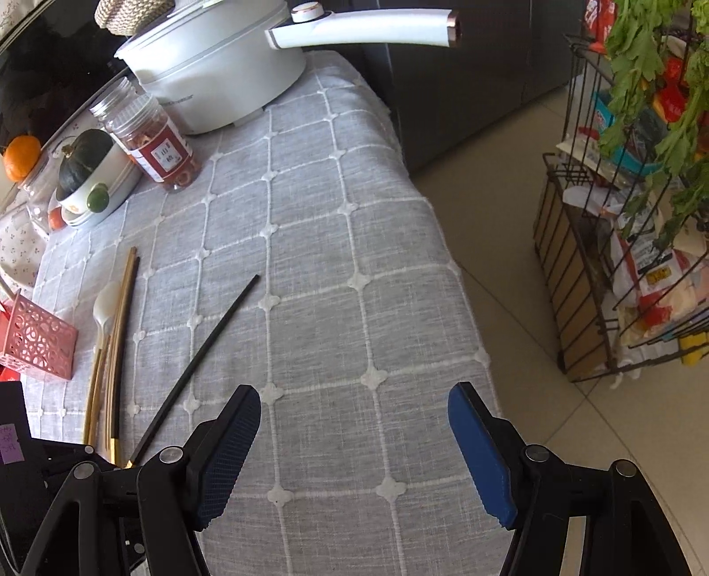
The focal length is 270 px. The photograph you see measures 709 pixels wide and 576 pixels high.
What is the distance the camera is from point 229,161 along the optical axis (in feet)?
1.07

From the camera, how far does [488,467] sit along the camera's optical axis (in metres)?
0.07

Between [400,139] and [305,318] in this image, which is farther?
[400,139]

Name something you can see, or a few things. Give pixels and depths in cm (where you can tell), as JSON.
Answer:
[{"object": "squash", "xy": [83, 159]}, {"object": "white pot", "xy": [213, 57], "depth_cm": 25.8}, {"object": "black chopstick", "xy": [199, 355], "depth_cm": 23.0}, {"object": "basket", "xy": [36, 341]}, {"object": "spoon", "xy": [106, 305], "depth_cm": 27.0}]

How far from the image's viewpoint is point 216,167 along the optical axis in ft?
1.08

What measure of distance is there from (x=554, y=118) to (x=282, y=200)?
0.86 m

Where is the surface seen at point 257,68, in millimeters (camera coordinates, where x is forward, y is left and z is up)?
(300, 116, 271)

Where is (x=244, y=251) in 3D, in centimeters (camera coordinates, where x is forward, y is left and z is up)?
(26.8, 9.6, 4.0)

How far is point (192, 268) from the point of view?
0.27 metres

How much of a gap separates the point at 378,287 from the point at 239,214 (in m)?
0.16

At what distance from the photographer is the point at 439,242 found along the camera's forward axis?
0.780ft

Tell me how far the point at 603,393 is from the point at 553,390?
0.335 feet

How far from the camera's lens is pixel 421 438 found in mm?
176

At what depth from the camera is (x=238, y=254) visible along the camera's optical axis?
0.27 meters

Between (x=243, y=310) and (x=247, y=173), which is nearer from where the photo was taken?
(x=243, y=310)

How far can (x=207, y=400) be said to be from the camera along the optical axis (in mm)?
216

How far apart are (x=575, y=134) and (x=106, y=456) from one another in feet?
2.09

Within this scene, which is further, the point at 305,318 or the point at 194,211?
the point at 194,211
